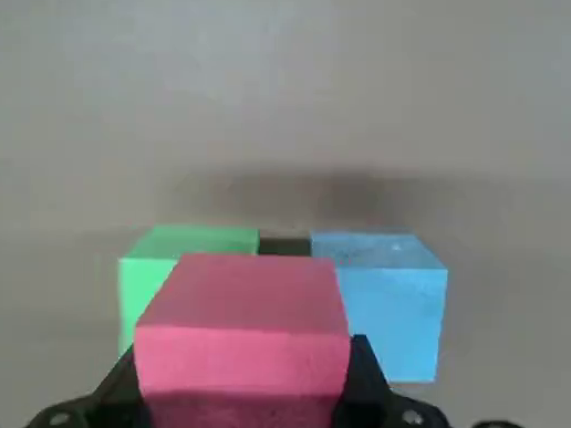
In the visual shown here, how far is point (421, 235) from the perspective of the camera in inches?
10.16

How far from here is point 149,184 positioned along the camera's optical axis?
25.3cm

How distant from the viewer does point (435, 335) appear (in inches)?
8.35

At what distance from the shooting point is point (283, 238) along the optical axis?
0.260 m

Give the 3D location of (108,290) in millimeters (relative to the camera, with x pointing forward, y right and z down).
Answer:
(270, -112, 49)

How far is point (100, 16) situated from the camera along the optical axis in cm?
23.0

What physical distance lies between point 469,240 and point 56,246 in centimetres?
25.3

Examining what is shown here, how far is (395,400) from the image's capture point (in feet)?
0.339

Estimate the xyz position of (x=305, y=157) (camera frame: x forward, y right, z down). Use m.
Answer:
(0.248, 0.012, -0.032)

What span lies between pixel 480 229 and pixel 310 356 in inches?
7.39

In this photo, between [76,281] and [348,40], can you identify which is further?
[76,281]

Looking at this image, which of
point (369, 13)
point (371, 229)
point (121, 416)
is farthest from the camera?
point (371, 229)

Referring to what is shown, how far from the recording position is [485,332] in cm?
27.3

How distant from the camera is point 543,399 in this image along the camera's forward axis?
11.20 inches

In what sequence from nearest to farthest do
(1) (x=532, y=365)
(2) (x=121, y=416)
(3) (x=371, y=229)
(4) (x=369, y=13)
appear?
(2) (x=121, y=416)
(4) (x=369, y=13)
(3) (x=371, y=229)
(1) (x=532, y=365)

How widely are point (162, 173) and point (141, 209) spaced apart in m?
0.026

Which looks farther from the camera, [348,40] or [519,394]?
[519,394]

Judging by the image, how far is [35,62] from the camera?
236 millimetres

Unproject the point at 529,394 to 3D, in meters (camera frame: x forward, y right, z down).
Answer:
(0.284, 0.163, 0.120)

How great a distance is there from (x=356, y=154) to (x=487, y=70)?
83 mm

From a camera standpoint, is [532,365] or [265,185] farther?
[532,365]

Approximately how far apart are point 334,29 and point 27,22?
0.168 m

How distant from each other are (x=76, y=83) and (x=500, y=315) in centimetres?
29.0
